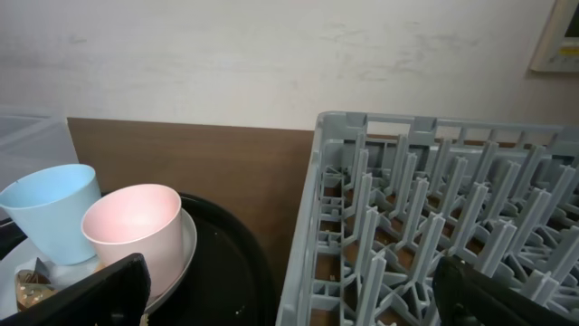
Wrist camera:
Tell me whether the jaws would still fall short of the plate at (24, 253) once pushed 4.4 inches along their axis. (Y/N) Y
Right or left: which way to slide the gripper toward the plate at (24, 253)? left
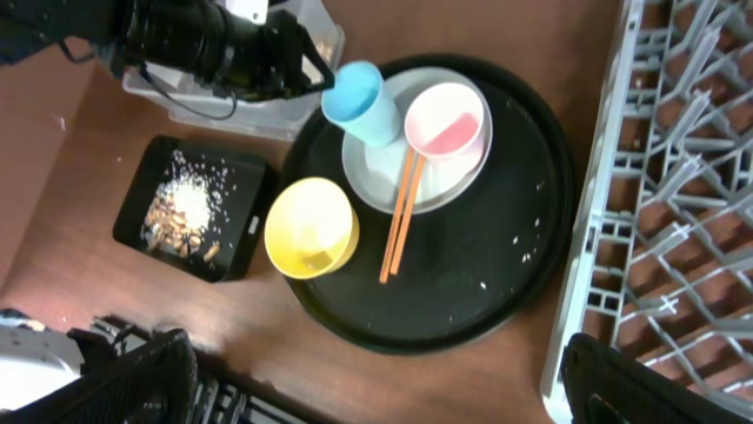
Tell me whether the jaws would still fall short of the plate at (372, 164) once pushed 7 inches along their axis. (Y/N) Y
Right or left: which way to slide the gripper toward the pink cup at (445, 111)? right
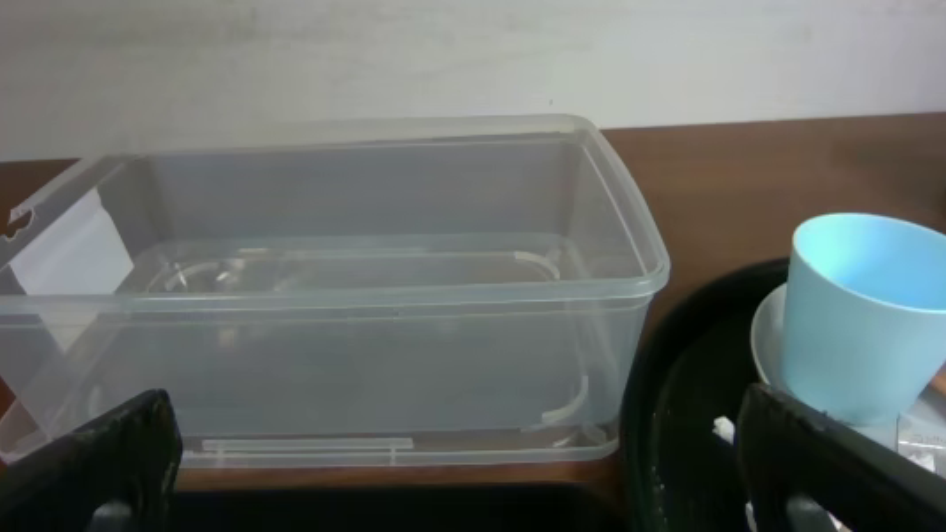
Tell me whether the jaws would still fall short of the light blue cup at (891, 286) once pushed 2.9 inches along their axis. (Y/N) Y
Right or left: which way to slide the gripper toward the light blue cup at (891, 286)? right
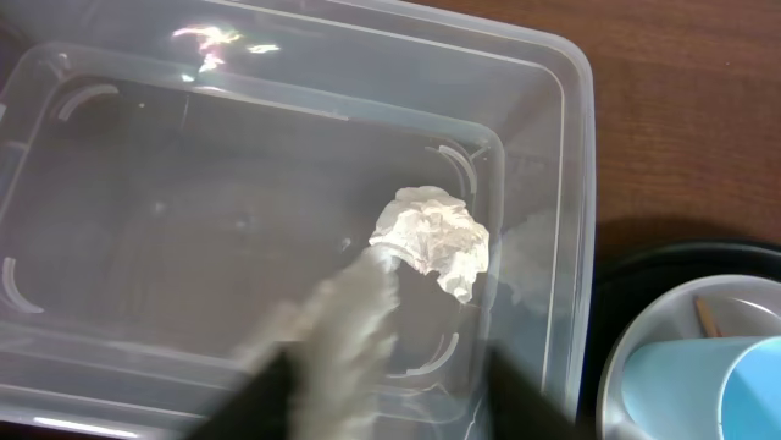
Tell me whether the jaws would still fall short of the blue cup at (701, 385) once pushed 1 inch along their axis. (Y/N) Y
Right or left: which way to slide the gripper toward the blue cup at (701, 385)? right
